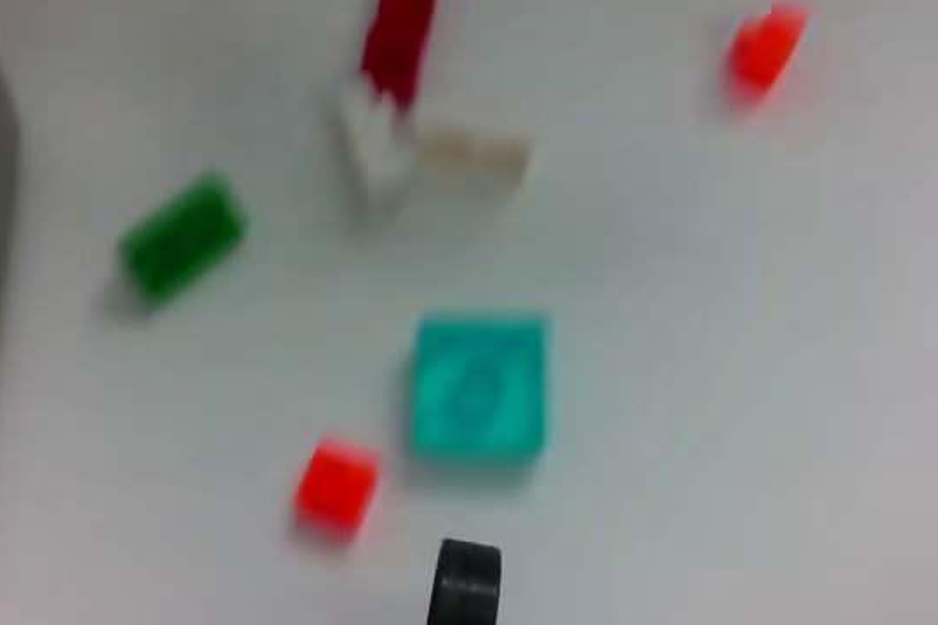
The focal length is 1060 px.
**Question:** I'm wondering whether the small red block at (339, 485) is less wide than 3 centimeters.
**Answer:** Yes

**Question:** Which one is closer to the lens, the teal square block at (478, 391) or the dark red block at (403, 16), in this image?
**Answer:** The teal square block

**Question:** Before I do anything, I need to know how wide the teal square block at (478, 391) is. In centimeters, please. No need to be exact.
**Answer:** Approximately 3 centimeters

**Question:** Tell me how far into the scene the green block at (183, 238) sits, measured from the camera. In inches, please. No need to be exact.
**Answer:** Approximately 11 inches

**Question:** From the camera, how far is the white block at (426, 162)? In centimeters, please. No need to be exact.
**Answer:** Approximately 29 centimeters

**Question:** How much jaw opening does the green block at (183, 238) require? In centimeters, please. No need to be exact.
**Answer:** Approximately 2 centimeters

